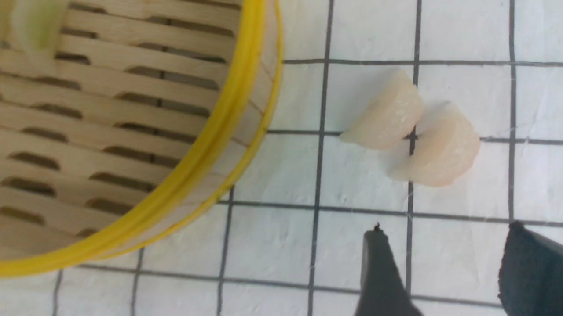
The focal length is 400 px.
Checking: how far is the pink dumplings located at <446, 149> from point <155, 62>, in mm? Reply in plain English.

In the real scene, the pink dumplings located at <446, 149> and point <155, 62> are separated by 160 mm, point to point.

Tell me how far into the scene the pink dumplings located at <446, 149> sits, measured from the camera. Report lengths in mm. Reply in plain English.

The range from the camera to the pink dumplings located at <446, 149> is 215 mm.

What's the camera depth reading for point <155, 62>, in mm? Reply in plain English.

The z-distance from the camera to point <155, 62> is 209 mm.

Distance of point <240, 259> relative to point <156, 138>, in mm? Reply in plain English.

The Euclidean distance from point <156, 138> to point <240, 259> measures 80 mm.

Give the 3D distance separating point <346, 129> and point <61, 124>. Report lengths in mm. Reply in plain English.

The segment joining point <346, 129> and point <61, 124> has a length of 152 mm.

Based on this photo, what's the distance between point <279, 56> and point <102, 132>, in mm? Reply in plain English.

distance from point <279, 56> to point <102, 132> is roughly 104 mm

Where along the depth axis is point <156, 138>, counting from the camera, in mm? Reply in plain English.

Point <156, 138> is at a depth of 201 mm.

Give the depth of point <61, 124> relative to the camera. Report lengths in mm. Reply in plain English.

Point <61, 124> appears at a camera distance of 209 mm.

